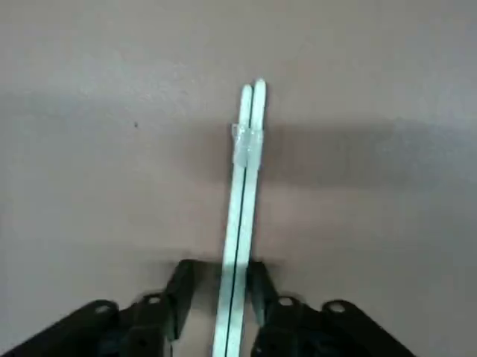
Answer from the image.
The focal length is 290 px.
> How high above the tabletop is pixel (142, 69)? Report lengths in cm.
Pixel (142, 69) is 0.0 centimeters above the tabletop.
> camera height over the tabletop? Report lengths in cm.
The lens's height over the tabletop is 14.5 centimeters.
